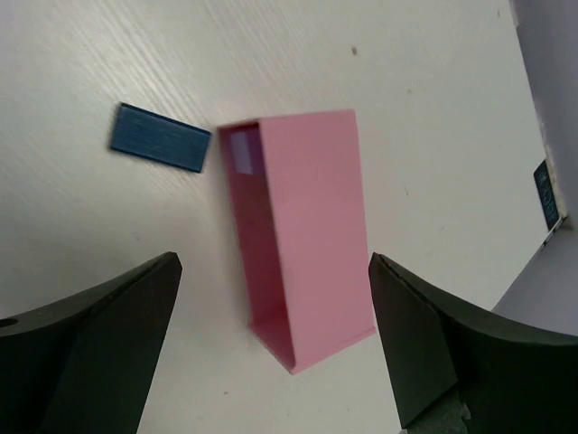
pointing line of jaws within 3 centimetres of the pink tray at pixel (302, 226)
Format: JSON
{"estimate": false}

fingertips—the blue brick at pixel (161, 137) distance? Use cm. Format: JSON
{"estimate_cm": 13.4}

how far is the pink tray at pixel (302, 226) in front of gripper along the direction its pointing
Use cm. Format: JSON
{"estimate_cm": 5.6}

